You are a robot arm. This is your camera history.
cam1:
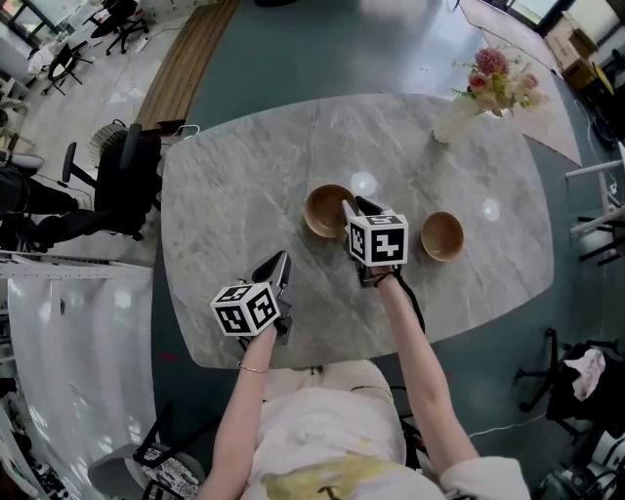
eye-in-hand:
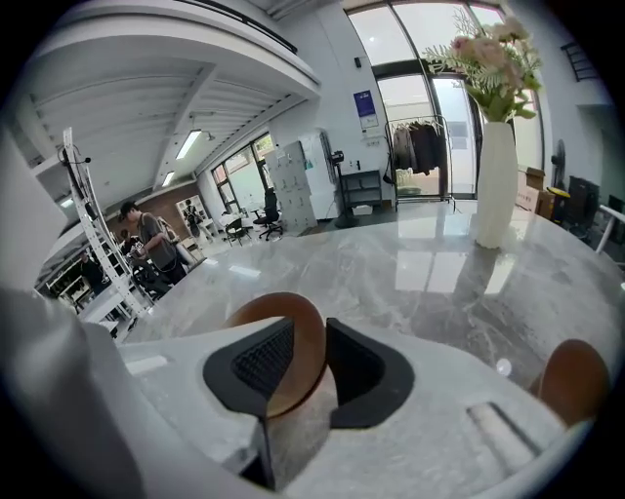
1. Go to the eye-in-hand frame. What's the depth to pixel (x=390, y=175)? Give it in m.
2.31 m.
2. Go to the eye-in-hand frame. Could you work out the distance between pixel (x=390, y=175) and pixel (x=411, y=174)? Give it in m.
0.47 m.
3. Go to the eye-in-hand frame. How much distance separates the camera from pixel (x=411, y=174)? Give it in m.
2.29 m.
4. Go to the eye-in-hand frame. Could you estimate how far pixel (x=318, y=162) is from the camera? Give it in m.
2.55 m.
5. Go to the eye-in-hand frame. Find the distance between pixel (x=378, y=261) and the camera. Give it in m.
0.24 m.
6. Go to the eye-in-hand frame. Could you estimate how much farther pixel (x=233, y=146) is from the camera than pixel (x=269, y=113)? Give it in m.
1.01 m.
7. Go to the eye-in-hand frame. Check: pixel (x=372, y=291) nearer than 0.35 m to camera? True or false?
True.
